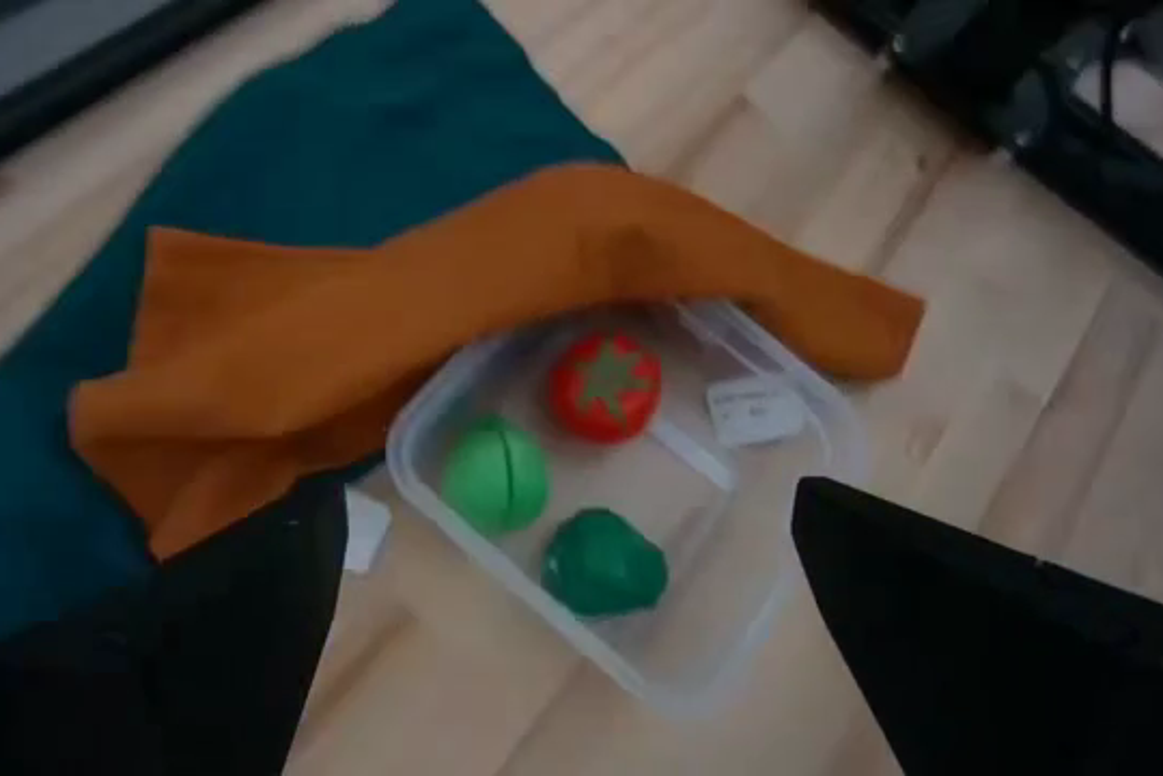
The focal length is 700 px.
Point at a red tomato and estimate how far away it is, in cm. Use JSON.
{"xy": [604, 378], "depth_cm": 32.8}
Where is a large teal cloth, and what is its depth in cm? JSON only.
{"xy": [384, 128], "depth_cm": 40.6}
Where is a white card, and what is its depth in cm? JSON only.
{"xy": [752, 406], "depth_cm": 38.6}
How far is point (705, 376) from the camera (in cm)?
39.4
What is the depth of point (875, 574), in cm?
8.7
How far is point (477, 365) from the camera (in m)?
0.30
